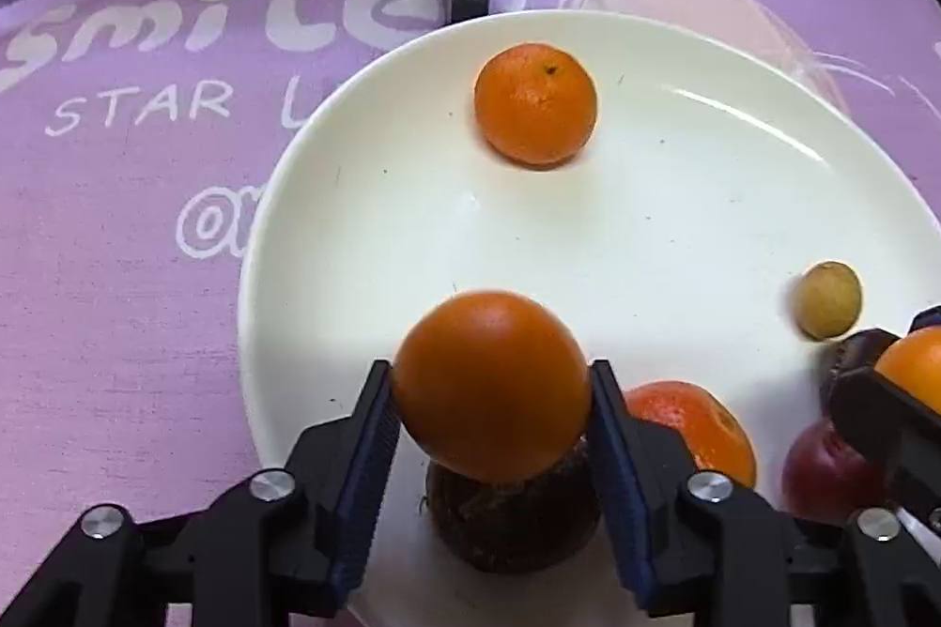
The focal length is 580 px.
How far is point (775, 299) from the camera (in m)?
0.189
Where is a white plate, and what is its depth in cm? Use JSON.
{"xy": [686, 220], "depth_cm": 20.5}
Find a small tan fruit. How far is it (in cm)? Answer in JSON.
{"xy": [829, 301], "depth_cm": 16.8}
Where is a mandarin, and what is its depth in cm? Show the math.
Pixel: (536, 104)
Opposite edges: (535, 43), (535, 170)
Span in the image = 170 − 43 = 127 px
True span ≈ 4.5 cm
Distance = focal length × true span / span in the image = 580 × 4.5 / 127 = 20.6 cm
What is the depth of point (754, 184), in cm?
21.9
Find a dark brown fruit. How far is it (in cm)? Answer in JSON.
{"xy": [513, 520], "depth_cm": 11.8}
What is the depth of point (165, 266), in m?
0.168
